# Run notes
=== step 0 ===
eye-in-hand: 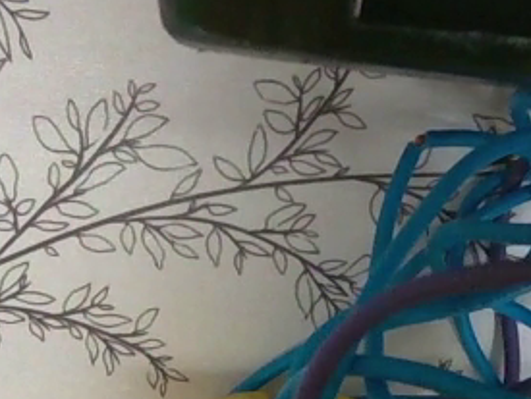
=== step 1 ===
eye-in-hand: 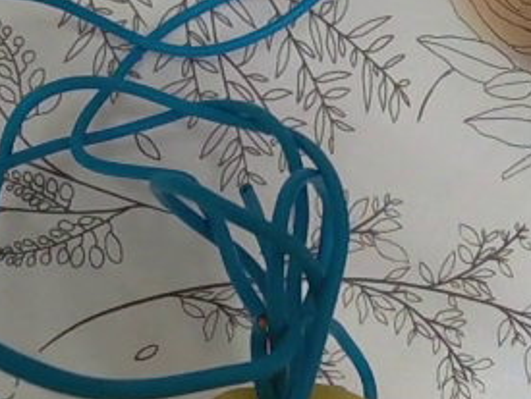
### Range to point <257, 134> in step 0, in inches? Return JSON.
{"value_in": 3.6}

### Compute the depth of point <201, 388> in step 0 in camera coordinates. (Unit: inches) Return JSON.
{"value_in": 3.8}

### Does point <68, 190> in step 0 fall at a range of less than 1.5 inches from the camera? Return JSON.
{"value": false}

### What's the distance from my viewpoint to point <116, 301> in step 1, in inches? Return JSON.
{"value_in": 4.9}

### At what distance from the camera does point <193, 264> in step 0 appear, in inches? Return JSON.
{"value_in": 3.7}

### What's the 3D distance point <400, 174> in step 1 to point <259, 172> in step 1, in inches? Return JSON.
{"value_in": 1.0}

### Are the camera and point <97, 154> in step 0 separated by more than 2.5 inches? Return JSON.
{"value": true}

